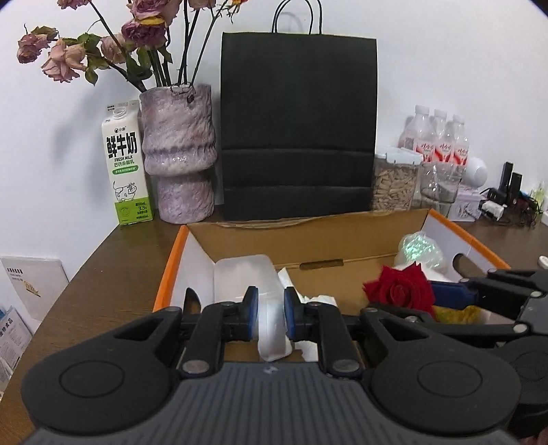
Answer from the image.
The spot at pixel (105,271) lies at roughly 31.2cm from the camera.
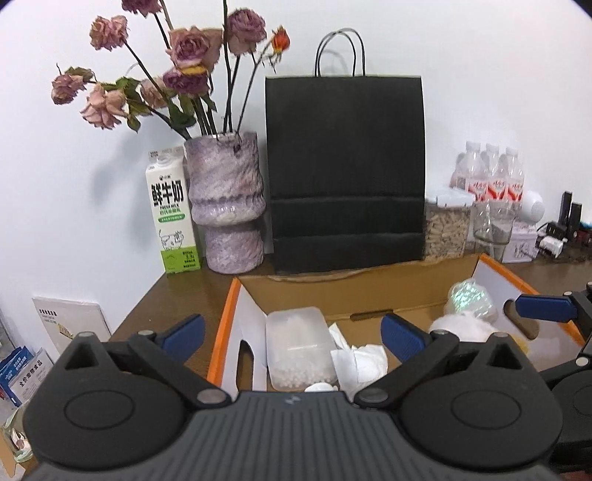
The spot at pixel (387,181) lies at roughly 41.6cm from the camera.
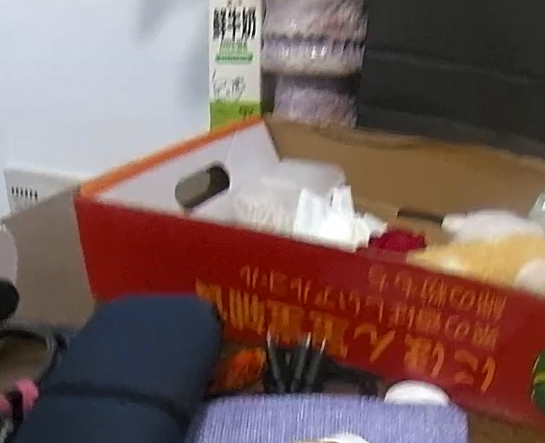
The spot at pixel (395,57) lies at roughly 55.7cm from the camera.
